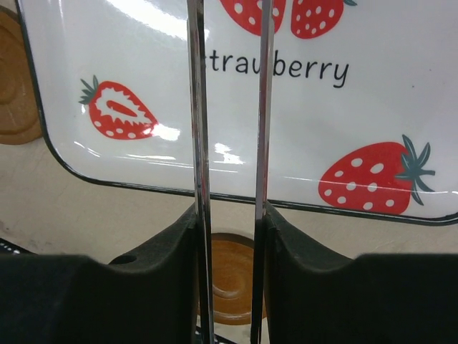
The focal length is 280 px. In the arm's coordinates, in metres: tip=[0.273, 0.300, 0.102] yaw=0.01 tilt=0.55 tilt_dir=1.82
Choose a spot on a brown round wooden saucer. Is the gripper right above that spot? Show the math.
Brown round wooden saucer: pixel (19, 123)
Where the gripper would land: (247, 158)
Gap right in the picture ≈ -0.193 m
Gap up in the picture ≈ 0.027 m
Picture right, in the arm's axes = (cos(yaw), sin(yaw)) = (cos(0.01), sin(0.01)) = (1.000, 0.010)
Picture up, in the arm's axes = (-sin(yaw), cos(yaw)) = (-0.010, 1.000)
Move = gap right × picture right + gap up × picture up = -0.193 × (1.000, 0.010) + 0.027 × (-0.010, 1.000) = (-0.193, 0.025) m
New position = tip + move = (0.273, 0.300) + (-0.193, 0.025) = (0.080, 0.325) m
Distance to move = √((-0.193)² + 0.025²) = 0.195 m
Lined up (within 0.02 m)? 0.195 ≥ 0.02, so no
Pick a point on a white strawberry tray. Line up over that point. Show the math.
White strawberry tray: pixel (365, 137)
Where the gripper would land: (247, 158)
Gap right in the picture ≈ 0.089 m
Gap up in the picture ≈ 0.020 m
Picture right, in the arm's axes = (cos(yaw), sin(yaw)) = (cos(0.01), sin(0.01)) = (1.000, 0.010)
Picture up, in the arm's axes = (-sin(yaw), cos(yaw)) = (-0.010, 1.000)
Move = gap right × picture right + gap up × picture up = 0.089 × (1.000, 0.010) + 0.020 × (-0.010, 1.000) = (0.089, 0.021) m
New position = tip + move = (0.273, 0.300) + (0.089, 0.021) = (0.362, 0.321) m
Distance to move = √(0.089² + 0.021²) = 0.091 m
Lined up before moving (within 0.02 m)? 0.091 ≥ 0.02, so no
